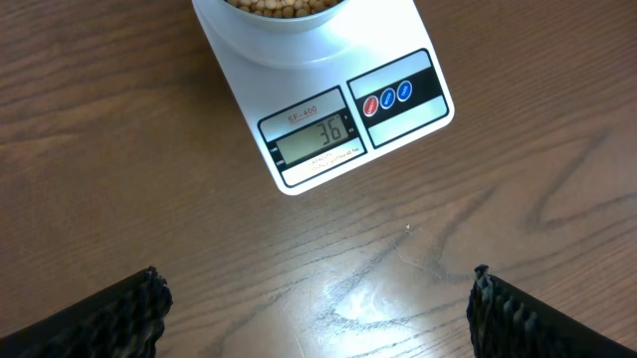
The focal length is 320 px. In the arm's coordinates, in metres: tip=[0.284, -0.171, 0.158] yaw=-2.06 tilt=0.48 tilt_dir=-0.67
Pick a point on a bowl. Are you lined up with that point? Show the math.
Bowl: at (297, 24)
Going straight down, the gripper lands at: (301, 225)
Error right in the picture ≈ -0.006 m
Error up in the picture ≈ 0.124 m
Picture right, in the arm's axes = (cos(yaw), sin(yaw)) = (cos(-2.06), sin(-2.06)) = (-0.470, -0.883)
Picture up, in the arm's axes = (-sin(yaw), cos(yaw)) = (0.883, -0.470)
Move = error right × picture right + error up × picture up = -0.006 × (-0.470, -0.883) + 0.124 × (0.883, -0.470) = (0.112, -0.053) m
New position = tip + move = (0.284, -0.171) + (0.112, -0.053) = (0.396, -0.224) m
Distance to move = √(0.112² + (-0.053)²) = 0.124 m
Lined up (within 0.02 m)? 0.124 ≥ 0.02, so no
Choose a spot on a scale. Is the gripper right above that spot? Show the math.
Scale: at (339, 85)
Going straight down, the gripper lands at: (301, 225)
Error right in the picture ≈ 0.026 m
Error up in the picture ≈ 0.107 m
Picture right, in the arm's axes = (cos(yaw), sin(yaw)) = (cos(-2.06), sin(-2.06)) = (-0.470, -0.883)
Picture up, in the arm's axes = (-sin(yaw), cos(yaw)) = (0.883, -0.470)
Move = error right × picture right + error up × picture up = 0.026 × (-0.470, -0.883) + 0.107 × (0.883, -0.470) = (0.082, -0.073) m
New position = tip + move = (0.284, -0.171) + (0.082, -0.073) = (0.366, -0.244) m
Distance to move = √(0.082² + (-0.073)²) = 0.110 m
Lined up (within 0.02 m)? 0.110 ≥ 0.02, so no
